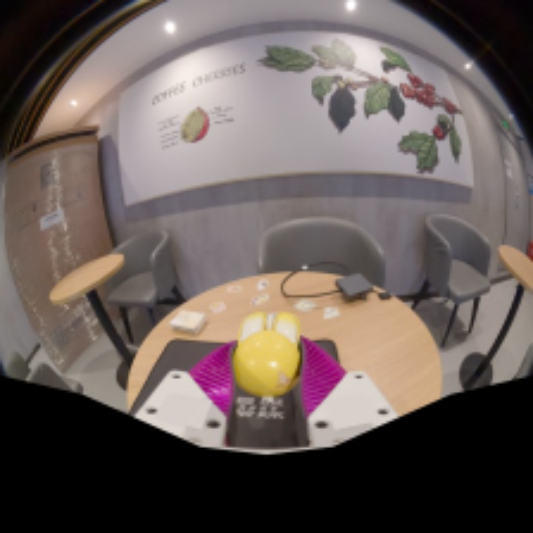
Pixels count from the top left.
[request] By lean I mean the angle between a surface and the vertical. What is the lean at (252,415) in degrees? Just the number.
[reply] 89
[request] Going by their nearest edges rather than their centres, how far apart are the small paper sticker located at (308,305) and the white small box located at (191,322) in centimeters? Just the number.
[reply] 18
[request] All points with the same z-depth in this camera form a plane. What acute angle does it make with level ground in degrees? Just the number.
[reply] 65
